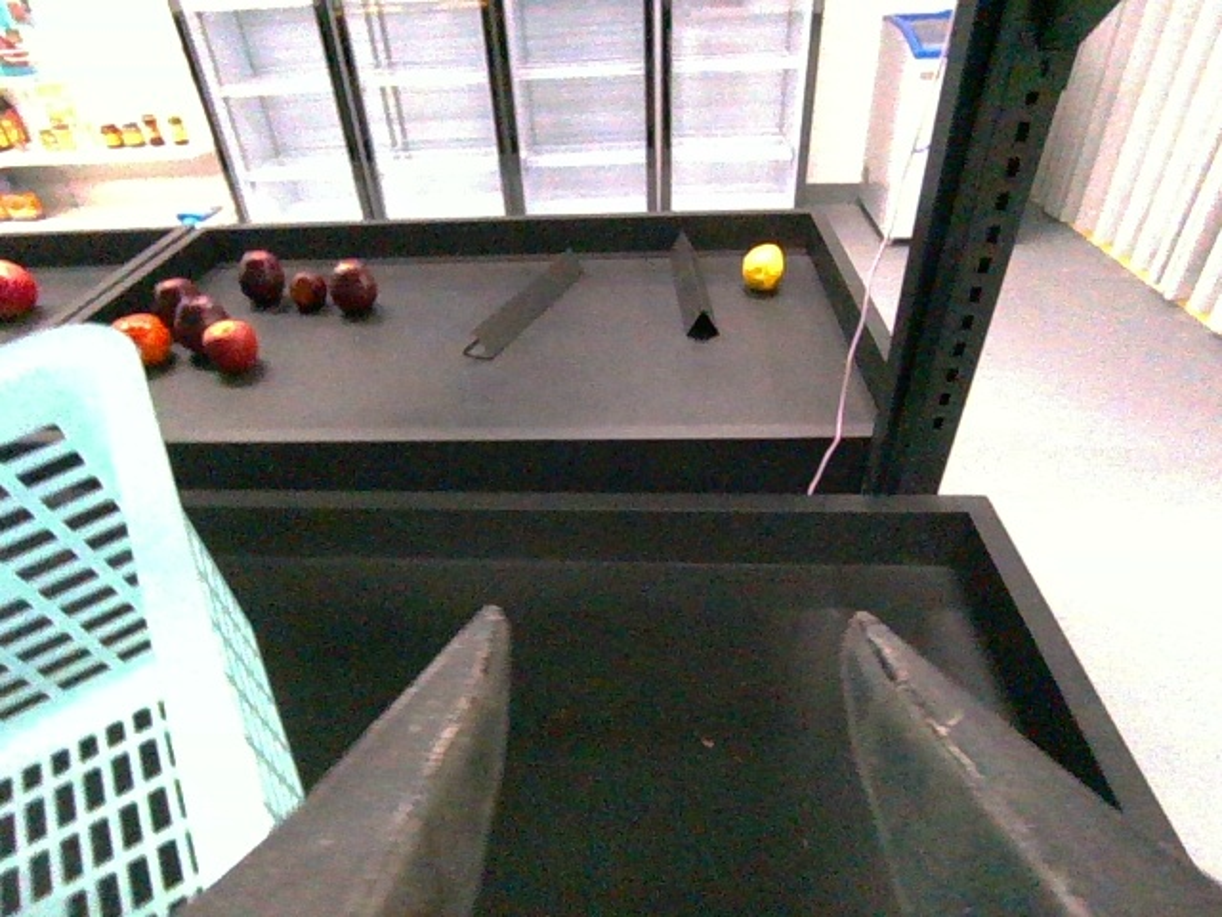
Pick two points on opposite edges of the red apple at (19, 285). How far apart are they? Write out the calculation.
True size ≈ 8.6 cm
Endpoints: (19, 266), (19, 316)
Size in pixels = 316 - 266 = 50 px
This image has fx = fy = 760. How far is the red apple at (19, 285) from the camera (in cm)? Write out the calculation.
Distance from the camera = focal length * true size / size in pixels = 760 * 8.6 / 50 = 130.7 cm
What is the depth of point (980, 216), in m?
0.572
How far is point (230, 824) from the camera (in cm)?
18.1
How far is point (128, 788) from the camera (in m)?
0.365
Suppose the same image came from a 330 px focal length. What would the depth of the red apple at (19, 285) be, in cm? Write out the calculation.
Distance from the camera = focal length * true size / size in pixels = 330 * 8.6 / 50 = 56.8 cm
